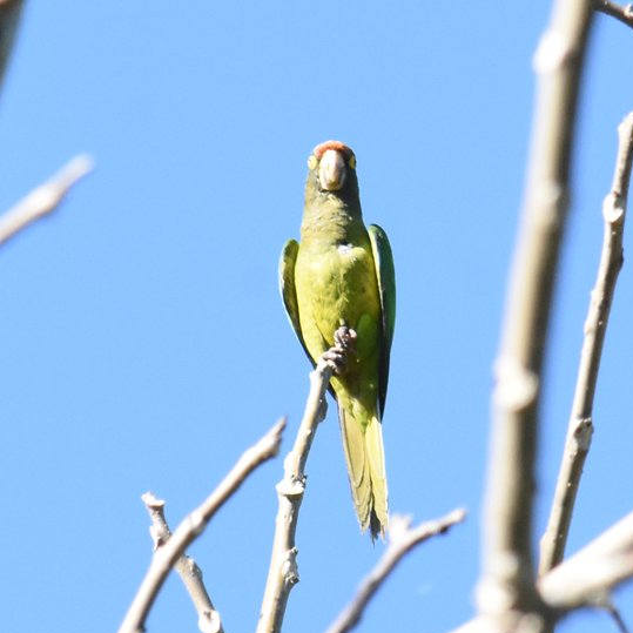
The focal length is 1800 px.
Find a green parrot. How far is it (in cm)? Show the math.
Location: (350, 303)
Edge pixels: (322, 145), (375, 536)
Apparent size = √((375 − 322)² + (536 − 145)²) = 395 px
Real size ≈ 23.0 cm
Distance from the camera = focal length × real size ÷ apparent size = 1800 × 23.0 ÷ 395 = 104.8 cm
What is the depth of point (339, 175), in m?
1.115
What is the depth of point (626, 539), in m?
0.494
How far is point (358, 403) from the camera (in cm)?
103.6
